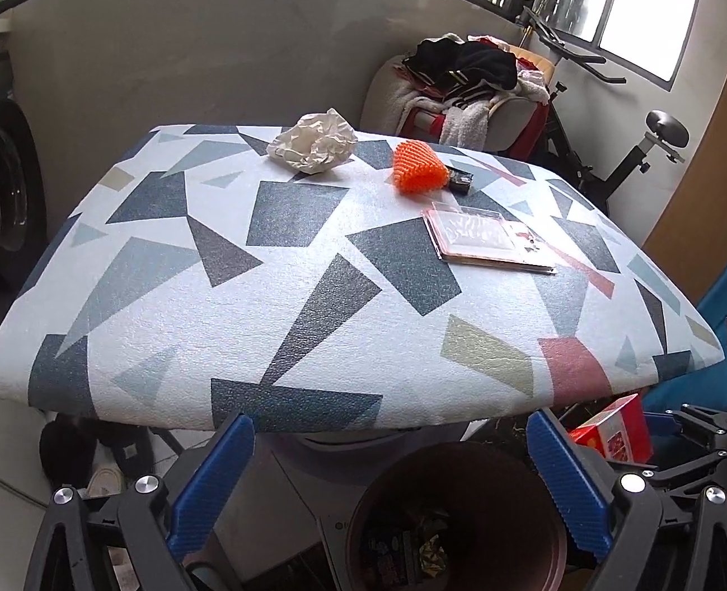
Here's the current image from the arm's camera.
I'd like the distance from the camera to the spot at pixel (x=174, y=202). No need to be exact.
371 mm
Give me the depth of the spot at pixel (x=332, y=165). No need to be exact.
465 mm
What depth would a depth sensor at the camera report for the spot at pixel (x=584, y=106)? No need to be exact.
1299 mm
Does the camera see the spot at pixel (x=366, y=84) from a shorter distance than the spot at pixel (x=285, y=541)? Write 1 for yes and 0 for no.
0
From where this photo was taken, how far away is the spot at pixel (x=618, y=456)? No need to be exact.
170 mm
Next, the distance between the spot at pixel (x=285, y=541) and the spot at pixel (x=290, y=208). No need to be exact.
580 mm
